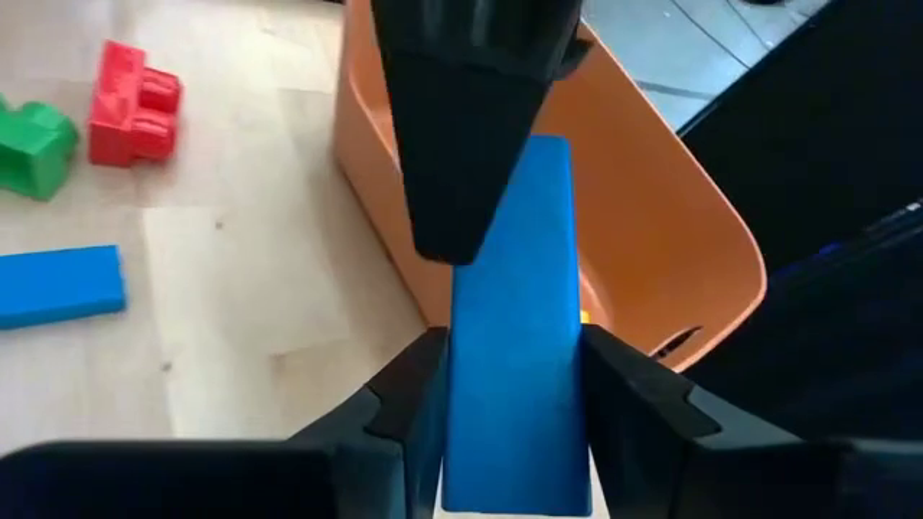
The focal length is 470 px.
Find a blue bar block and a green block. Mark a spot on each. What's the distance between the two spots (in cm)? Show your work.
Blue bar block: at (517, 453), depth ~ 9.3 cm
Green block: at (39, 136), depth ~ 21.6 cm
Gap in the image plane ~ 23.1 cm
Depth gap = 21.6 - 9.3 = 12.3 cm
Straight-line distance = sqrt(gap in the image plane**2 + depth gap**2) = sqrt(23.1**2 + 12.3**2) = 26.2 cm
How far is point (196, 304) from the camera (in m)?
0.240
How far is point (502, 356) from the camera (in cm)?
9.7
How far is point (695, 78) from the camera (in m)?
2.851
